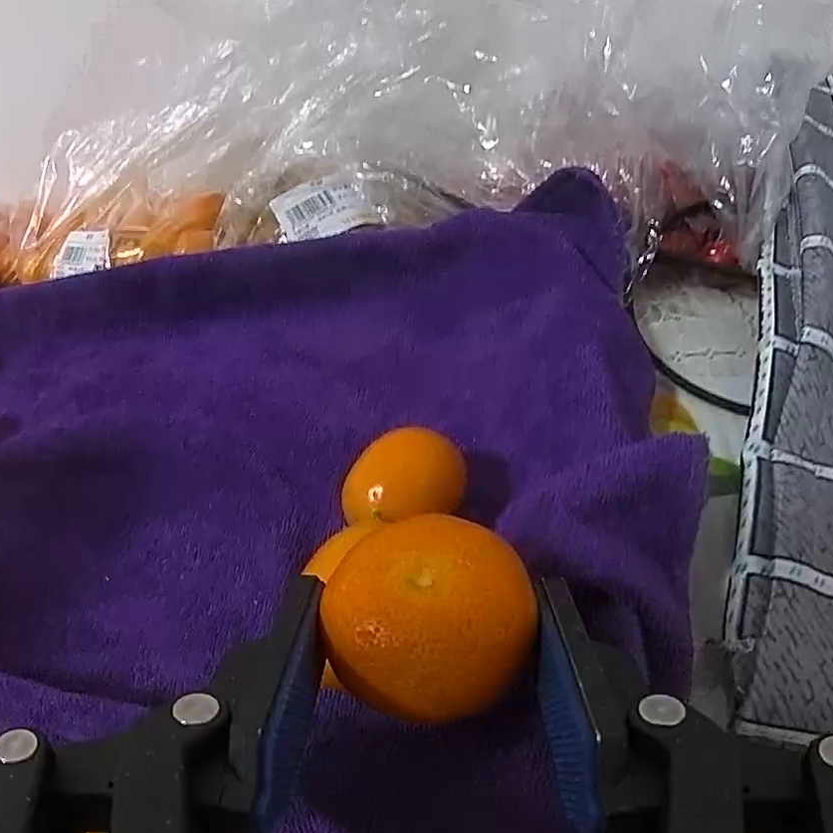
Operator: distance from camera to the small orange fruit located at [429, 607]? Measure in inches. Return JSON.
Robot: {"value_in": 3.9}
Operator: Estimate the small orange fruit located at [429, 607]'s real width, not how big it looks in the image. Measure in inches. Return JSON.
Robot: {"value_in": 1.5}
